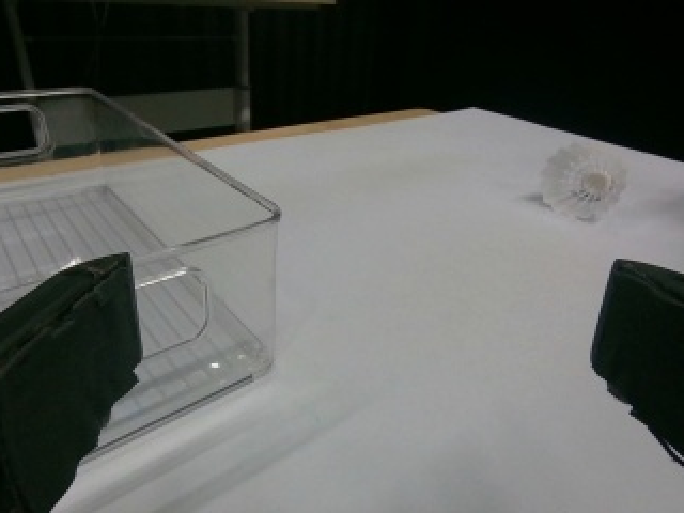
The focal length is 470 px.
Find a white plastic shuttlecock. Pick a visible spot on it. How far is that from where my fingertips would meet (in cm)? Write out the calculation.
Where the fingertips would meet: pixel (362, 287), depth: about 11.4 cm
White plastic shuttlecock: pixel (584, 172), depth: about 39.4 cm
Ahead = object depth - fingertip depth = 39.4 - 11.4 = 28.0 cm
Right of the fingertips: about 21.4 cm
Down from the fingertips: about -8.0 cm
Total distance = sqrt(ahead^2 + right^2 + down^2) = sqrt(28.0^2 + 21.4^2 + (-8.0)^2) = 36.1 cm
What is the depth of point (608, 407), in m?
0.208
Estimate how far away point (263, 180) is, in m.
0.410
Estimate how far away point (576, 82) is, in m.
0.884
